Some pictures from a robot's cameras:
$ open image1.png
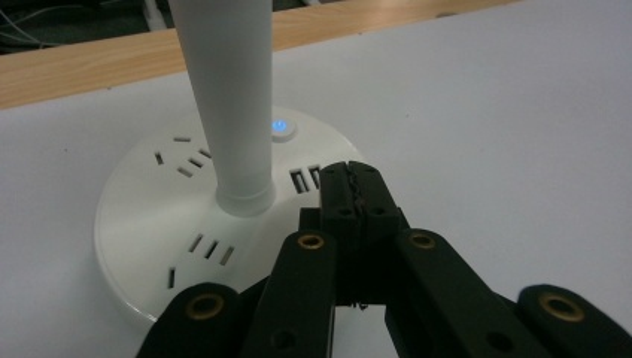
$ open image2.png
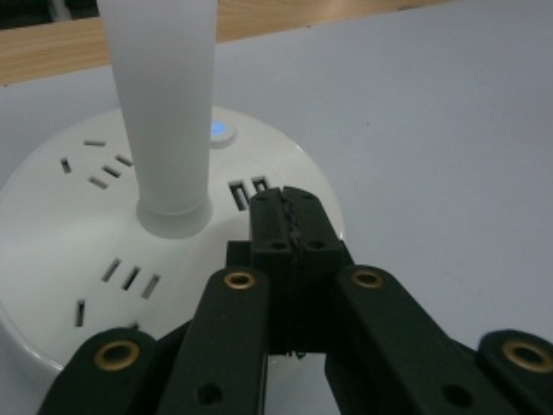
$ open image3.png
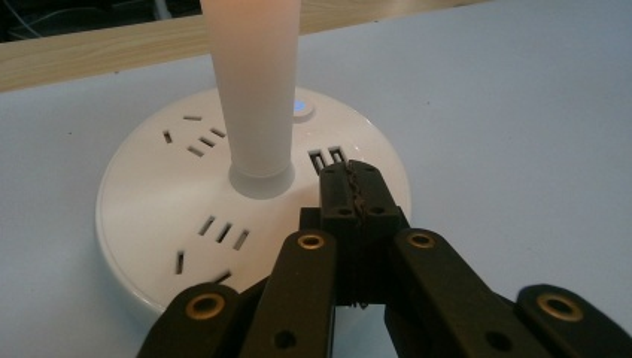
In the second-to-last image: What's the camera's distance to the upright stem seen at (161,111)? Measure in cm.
8.1 cm.
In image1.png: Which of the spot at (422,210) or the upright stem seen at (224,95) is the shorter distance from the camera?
The upright stem seen at (224,95).
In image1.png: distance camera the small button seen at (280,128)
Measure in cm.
15.6 cm.
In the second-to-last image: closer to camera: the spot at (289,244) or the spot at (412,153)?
The spot at (289,244).
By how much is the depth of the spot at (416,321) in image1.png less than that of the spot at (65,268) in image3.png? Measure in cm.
6.1 cm.
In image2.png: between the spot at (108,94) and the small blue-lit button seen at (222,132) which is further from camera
The spot at (108,94).
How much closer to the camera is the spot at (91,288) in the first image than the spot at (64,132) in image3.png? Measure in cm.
3.2 cm.
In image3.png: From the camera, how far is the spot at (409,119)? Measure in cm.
19.7 cm.
